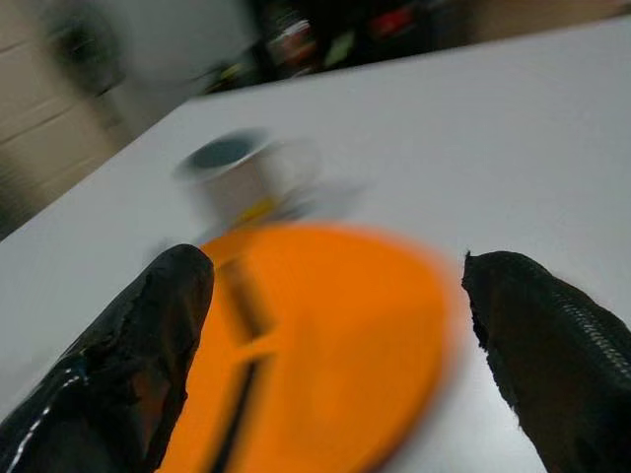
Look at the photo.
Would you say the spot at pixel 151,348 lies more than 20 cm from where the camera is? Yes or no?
No
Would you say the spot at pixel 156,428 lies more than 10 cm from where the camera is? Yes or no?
No
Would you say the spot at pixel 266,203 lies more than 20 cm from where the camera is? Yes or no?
Yes
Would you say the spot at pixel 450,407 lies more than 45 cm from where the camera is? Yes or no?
No
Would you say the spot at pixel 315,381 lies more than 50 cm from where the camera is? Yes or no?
No
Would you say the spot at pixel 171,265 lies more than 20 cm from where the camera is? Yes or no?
No
